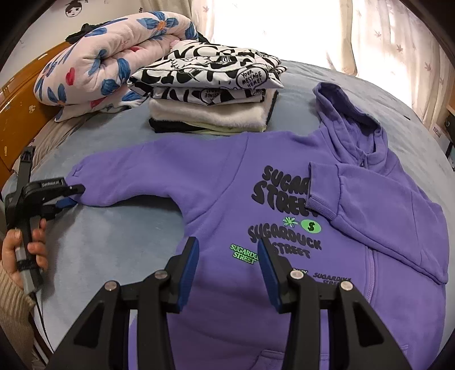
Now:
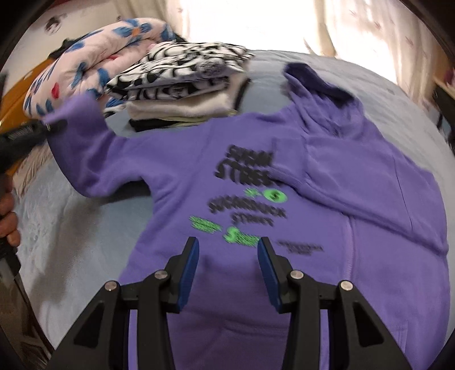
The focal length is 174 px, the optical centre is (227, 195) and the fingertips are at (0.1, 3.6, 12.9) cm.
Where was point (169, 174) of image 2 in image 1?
[201, 191]
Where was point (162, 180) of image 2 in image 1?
[194, 197]
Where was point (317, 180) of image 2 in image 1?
[349, 212]
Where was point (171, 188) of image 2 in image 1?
[205, 208]
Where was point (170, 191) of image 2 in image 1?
[203, 211]
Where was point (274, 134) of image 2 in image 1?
[310, 159]
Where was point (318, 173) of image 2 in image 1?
[350, 206]
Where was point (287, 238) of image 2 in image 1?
[322, 270]
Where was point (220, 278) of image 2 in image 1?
[253, 306]
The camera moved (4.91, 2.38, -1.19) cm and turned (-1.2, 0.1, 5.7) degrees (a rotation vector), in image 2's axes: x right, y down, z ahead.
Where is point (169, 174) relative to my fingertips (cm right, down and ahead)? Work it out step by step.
In image 1: (201, 191)
Lens distortion: too large to triangulate
Depth ≈ 23.2 cm
Right of the camera ≈ -8.2 cm
Down from the camera ≈ -2.9 cm
Offset = (right, down, depth) − fingertips = (-8.2, -2.9, 23.2) − (0.1, 3.6, 12.9) = (-8.3, -6.5, 10.3) cm
Would the fingertips close on that exact spot? no
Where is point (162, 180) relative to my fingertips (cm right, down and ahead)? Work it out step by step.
In image 1: (194, 197)
Lens distortion: too large to triangulate
Depth ≈ 22.2 cm
Right of the camera ≈ -8.8 cm
Down from the camera ≈ -2.1 cm
Offset = (right, down, depth) − fingertips = (-8.8, -2.1, 22.2) − (0.1, 3.6, 12.9) = (-8.9, -5.7, 9.3) cm
Would the fingertips close on that exact spot? no
